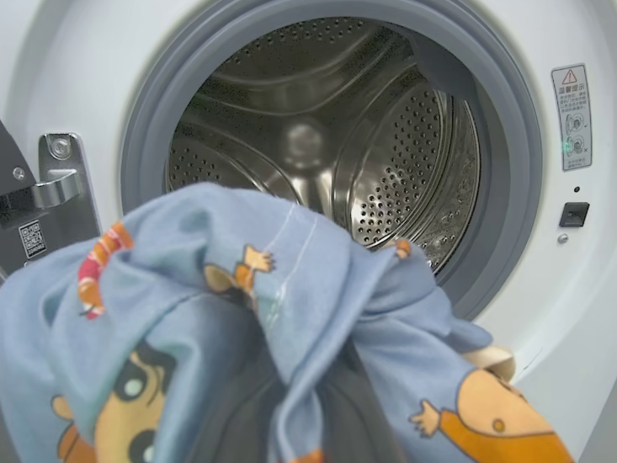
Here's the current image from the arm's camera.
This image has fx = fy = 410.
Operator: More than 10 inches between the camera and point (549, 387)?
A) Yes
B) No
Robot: A)
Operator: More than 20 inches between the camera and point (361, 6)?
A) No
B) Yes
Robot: A)
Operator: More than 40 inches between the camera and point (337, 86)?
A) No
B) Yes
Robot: A)
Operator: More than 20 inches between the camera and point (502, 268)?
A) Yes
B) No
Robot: B)
